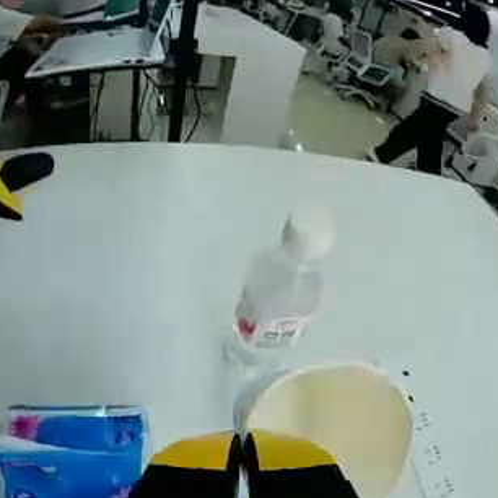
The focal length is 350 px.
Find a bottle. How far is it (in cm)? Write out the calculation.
Position in the image: (280, 297)
Edge pixels: (249, 275), (320, 300)
Size in the image = sqrt((320 - 249)**2 + (300 - 275)**2) = 75 px
Actual size ~ 5.6 cm
Distance from the camera = focal length * actual size / size in the image = 350 * 5.6 / 75 = 26.1 cm
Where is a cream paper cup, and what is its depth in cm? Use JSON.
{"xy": [353, 401], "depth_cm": 12.8}
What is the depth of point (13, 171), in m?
0.45
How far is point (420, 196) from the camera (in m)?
0.68
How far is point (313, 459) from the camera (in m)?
0.09
